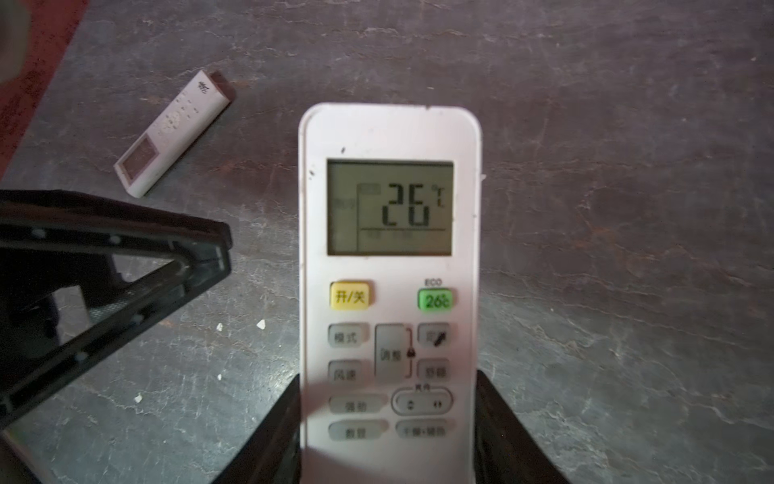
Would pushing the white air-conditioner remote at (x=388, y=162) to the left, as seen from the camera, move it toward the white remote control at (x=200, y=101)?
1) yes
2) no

1)

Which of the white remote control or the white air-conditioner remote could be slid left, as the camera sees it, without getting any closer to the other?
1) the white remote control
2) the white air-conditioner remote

1)

